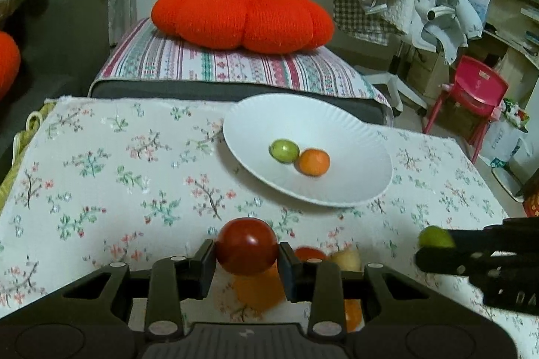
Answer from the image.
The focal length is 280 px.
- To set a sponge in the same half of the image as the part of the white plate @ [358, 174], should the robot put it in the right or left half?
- Right
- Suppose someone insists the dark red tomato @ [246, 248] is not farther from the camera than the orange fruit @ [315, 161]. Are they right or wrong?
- Right
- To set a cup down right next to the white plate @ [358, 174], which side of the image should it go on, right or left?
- Right
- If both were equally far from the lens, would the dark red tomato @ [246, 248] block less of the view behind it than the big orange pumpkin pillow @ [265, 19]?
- Yes
